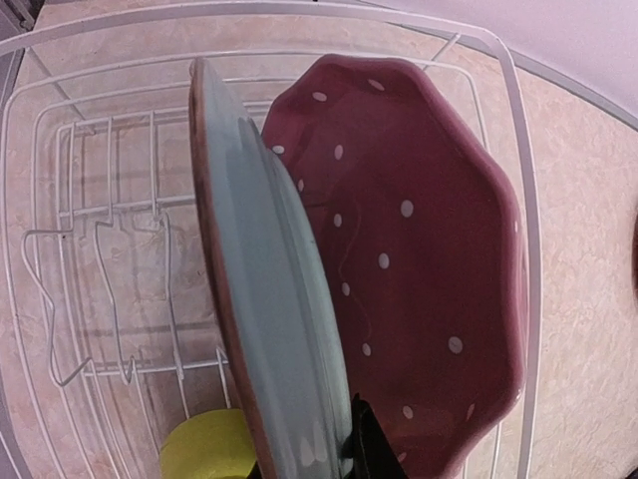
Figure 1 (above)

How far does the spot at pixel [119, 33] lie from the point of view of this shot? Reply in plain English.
I'd say 8.7 inches.
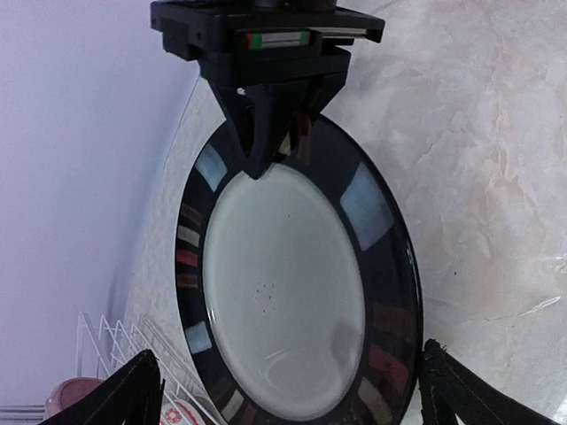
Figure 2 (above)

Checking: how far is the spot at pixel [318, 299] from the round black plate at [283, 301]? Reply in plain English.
Best guess: 1.2 inches.
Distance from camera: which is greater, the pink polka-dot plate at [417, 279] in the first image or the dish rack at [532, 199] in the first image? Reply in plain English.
The dish rack, I'd say.
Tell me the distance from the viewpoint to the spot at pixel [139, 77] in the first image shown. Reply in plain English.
About 9.0 inches.
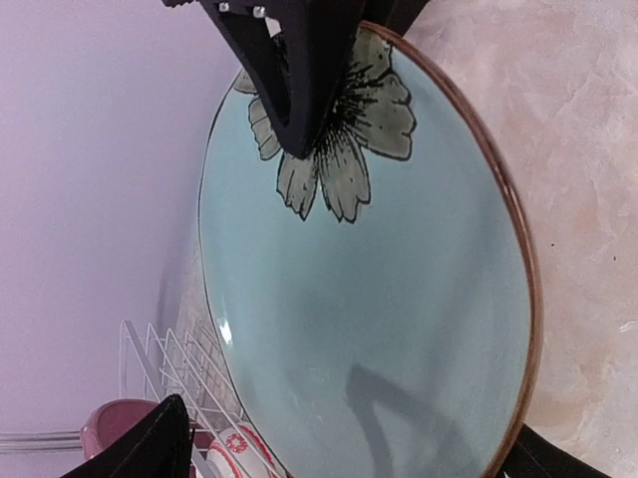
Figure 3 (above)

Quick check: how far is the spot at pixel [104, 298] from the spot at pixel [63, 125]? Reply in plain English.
roughly 11.1 inches
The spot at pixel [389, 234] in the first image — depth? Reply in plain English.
Looks like 5.2 inches.
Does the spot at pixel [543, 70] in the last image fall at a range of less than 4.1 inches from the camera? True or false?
false
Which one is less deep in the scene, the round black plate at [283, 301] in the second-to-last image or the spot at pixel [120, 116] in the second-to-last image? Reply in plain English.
The round black plate at [283, 301] in the second-to-last image is nearer the lens.
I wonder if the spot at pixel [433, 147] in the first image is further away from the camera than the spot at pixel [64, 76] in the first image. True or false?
false
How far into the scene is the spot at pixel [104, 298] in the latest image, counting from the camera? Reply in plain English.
It's 19.5 inches away.
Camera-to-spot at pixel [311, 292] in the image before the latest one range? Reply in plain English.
That's 6.5 inches.
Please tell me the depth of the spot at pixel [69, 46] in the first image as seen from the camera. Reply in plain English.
Its depth is about 8.3 inches.
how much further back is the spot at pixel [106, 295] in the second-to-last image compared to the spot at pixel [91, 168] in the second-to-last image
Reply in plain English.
By about 3.5 inches.
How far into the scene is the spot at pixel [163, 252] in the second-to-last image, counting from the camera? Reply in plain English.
Roughly 18.5 inches.
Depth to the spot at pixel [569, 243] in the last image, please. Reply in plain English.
Roughly 6.3 inches from the viewpoint.
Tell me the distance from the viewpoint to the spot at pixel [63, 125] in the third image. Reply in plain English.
Estimated at 14.4 inches.
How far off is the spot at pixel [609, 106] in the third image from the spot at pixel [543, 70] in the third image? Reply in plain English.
Around 1.9 inches, point to point.
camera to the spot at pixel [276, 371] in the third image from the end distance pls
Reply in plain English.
Around 2.2 inches.
